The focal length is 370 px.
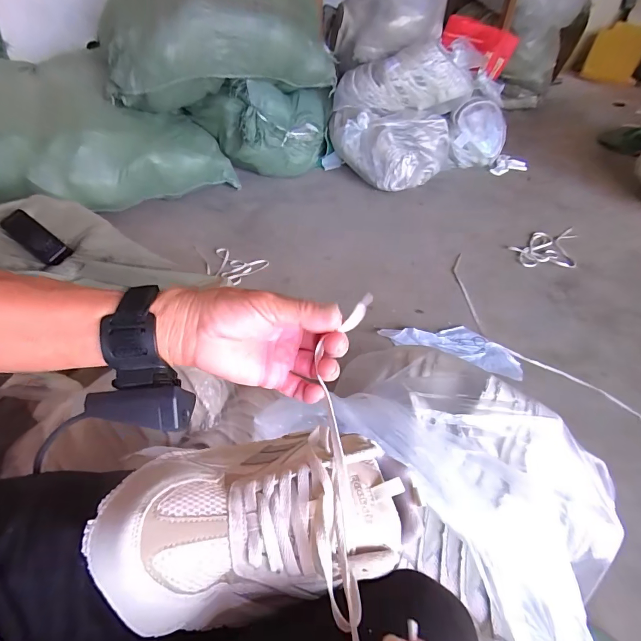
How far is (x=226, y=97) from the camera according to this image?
1.320 metres

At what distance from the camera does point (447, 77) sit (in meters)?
1.295

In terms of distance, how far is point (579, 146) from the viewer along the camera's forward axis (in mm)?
1650

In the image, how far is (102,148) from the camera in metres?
1.115

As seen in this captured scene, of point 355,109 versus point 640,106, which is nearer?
point 355,109

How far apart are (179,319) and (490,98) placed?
158.9 cm

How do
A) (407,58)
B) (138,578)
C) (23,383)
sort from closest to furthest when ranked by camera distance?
1. (138,578)
2. (23,383)
3. (407,58)

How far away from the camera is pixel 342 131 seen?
4.551 feet

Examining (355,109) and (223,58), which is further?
(355,109)

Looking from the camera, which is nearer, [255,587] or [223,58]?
[255,587]

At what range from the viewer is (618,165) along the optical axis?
1.463m

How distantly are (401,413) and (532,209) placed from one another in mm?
1171

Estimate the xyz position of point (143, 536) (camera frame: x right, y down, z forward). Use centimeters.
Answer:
(-10.5, 12.7, 21.9)

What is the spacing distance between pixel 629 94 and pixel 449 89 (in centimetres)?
146.9

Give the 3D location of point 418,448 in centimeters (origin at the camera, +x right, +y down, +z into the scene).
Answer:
(11.6, 15.1, 44.0)

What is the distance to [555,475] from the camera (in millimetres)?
511

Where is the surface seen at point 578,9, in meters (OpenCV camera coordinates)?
(1.155, -1.391, 1.663)

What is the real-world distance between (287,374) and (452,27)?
2074 mm

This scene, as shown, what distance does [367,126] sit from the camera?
134.4 cm

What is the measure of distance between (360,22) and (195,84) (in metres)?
0.673

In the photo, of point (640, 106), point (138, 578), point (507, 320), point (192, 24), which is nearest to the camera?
point (138, 578)

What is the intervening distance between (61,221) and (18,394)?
435 mm

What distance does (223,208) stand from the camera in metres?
1.402
